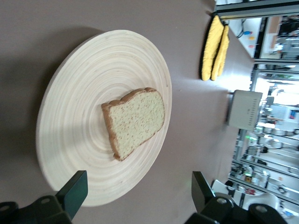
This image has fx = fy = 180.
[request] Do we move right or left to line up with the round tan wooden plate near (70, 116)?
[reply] Left.
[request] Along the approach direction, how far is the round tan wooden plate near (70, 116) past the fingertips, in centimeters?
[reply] Around 9.4 centimeters.
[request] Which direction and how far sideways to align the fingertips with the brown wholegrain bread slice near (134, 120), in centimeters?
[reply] 2.2 centimeters left.
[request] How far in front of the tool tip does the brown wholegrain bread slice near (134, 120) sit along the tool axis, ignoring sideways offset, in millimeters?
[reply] Around 196 millimeters.
